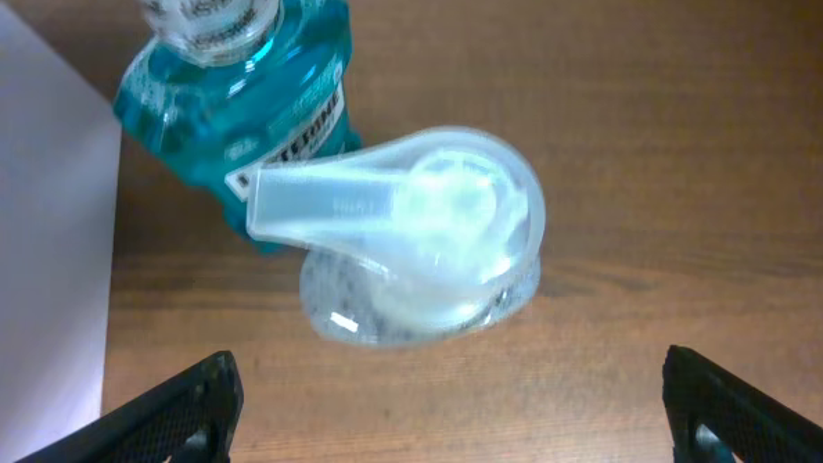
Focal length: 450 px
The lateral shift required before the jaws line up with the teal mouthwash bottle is 5.8 cm to the left.
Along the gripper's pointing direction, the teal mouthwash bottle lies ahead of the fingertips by 5.2 cm.
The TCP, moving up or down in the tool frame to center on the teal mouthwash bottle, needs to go 4.7 cm up.
